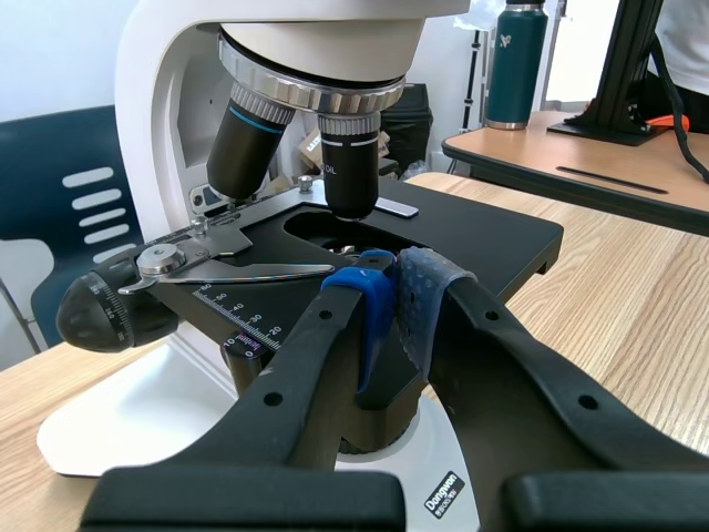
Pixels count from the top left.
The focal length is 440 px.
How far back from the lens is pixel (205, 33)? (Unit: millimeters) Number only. 160
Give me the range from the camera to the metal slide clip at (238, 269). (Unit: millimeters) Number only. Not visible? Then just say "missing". 166
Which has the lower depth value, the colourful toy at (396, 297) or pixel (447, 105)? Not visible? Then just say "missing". missing
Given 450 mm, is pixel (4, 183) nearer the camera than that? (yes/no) no
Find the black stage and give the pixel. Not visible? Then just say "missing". (476, 238)
